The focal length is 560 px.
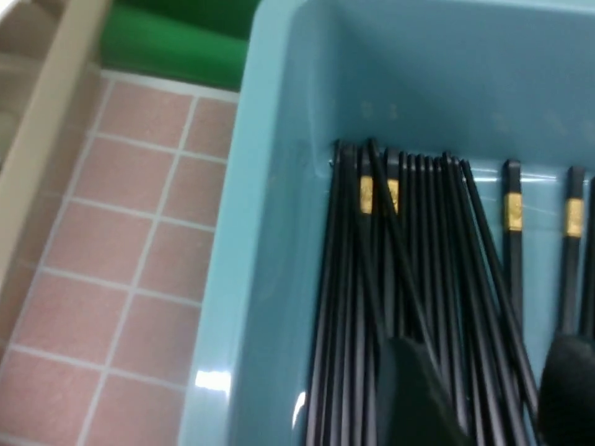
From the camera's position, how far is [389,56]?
232 mm

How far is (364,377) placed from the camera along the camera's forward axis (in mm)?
227

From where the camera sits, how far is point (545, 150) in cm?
26.3

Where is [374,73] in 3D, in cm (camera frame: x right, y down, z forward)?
(3.2, -6.3, 24.0)

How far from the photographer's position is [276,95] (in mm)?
189

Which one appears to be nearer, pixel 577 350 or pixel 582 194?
pixel 577 350

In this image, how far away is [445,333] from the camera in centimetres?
23.4

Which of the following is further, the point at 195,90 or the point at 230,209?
the point at 195,90

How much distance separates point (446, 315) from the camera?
237 mm

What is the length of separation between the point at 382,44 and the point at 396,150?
5.6 cm

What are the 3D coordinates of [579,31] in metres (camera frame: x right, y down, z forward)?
(0.104, -0.071, 0.214)

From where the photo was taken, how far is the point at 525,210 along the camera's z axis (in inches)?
10.27

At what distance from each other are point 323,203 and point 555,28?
11.3cm

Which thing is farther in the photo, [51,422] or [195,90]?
[195,90]

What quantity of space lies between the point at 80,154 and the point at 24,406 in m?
0.119

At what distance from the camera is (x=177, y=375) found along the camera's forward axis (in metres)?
0.240

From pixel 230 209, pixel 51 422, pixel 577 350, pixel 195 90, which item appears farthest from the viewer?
pixel 195 90

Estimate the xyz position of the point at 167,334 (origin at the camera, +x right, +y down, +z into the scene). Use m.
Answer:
(-0.058, 0.049, 0.246)

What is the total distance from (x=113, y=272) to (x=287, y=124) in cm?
11.1

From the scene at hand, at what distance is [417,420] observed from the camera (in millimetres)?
85

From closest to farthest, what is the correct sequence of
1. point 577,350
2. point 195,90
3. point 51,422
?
point 577,350, point 51,422, point 195,90

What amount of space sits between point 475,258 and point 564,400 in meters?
0.147

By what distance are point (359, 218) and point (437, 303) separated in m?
0.050
